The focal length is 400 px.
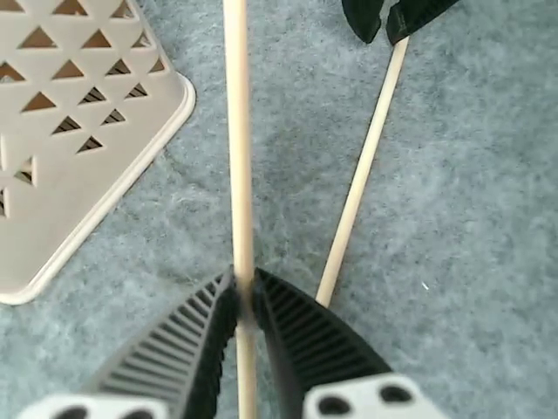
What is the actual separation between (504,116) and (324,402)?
0.146 meters

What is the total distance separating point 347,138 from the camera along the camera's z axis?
17.4 centimetres

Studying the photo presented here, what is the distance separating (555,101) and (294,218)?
119mm

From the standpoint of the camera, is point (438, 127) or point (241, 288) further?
point (438, 127)

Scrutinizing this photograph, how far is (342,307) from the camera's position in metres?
0.158

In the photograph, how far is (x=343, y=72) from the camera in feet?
0.597

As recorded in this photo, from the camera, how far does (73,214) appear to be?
6.72 inches

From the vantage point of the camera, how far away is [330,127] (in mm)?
176

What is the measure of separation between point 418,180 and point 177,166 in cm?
10.4

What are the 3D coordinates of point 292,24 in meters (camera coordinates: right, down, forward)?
(0.011, -0.086, 0.191)

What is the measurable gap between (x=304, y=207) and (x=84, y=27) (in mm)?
105

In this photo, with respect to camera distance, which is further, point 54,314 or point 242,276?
point 54,314

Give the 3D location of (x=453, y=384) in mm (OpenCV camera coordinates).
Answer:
(69, 67, 149)

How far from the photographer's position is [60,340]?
0.165 metres

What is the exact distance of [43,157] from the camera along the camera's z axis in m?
0.149

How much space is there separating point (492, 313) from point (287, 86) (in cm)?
12.7

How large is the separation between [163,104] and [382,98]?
0.097m

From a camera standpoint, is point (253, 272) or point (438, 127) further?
point (438, 127)

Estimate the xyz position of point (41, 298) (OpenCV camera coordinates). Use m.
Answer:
(-0.097, 0.039, 0.169)

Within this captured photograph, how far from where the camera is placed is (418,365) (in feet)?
0.495

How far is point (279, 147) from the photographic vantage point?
0.576ft
